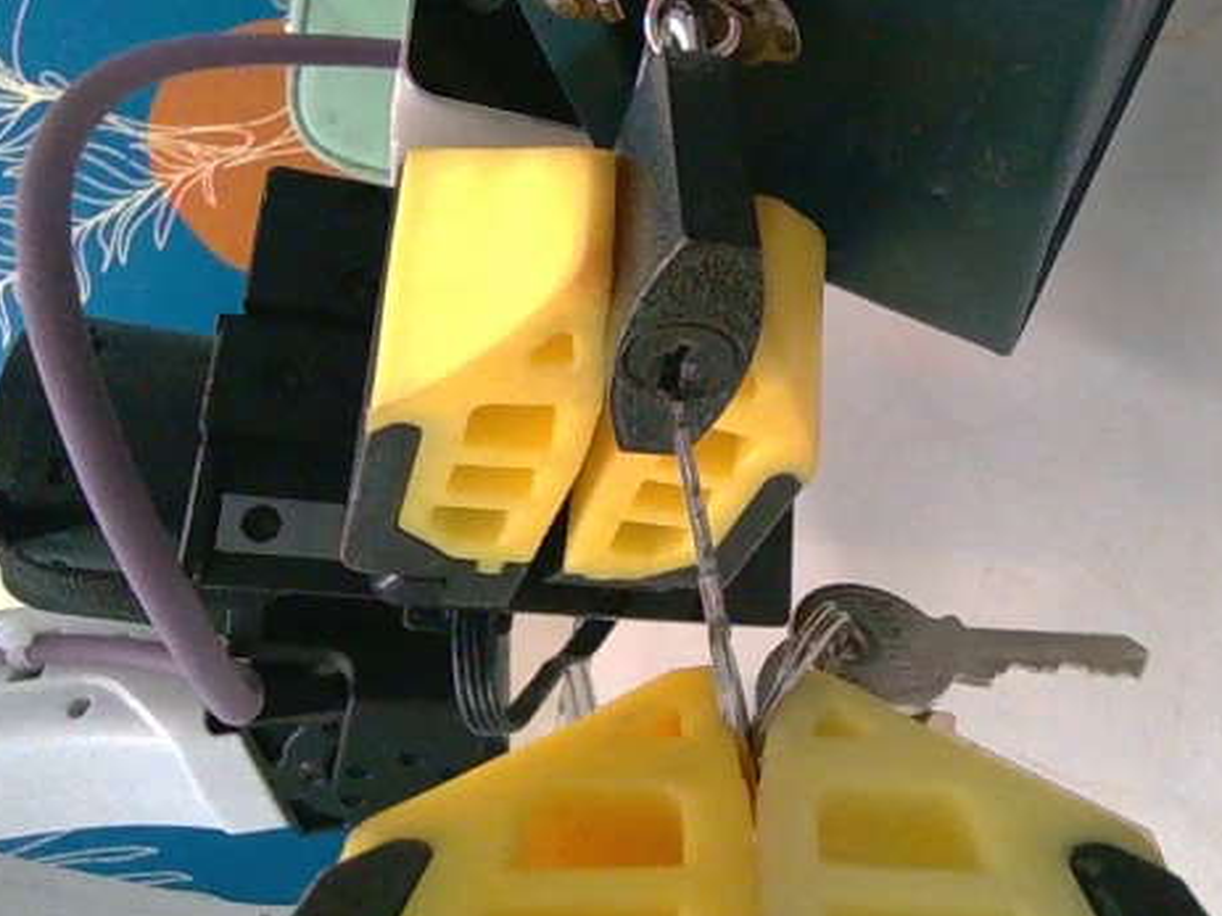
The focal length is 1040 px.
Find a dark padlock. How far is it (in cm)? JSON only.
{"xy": [692, 262], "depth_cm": 9.3}
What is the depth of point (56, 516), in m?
0.212
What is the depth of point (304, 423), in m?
0.164
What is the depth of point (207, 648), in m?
0.168
